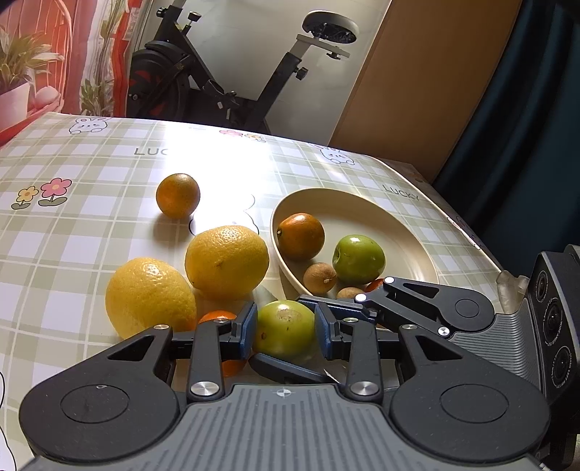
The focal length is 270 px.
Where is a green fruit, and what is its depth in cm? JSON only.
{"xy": [284, 333], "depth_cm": 14.6}
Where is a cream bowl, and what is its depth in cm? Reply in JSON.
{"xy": [406, 234], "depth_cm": 32.0}
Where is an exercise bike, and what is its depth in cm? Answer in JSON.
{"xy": [203, 74], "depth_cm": 90.0}
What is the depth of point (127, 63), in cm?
78.8
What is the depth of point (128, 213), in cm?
23.6
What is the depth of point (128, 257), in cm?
20.3
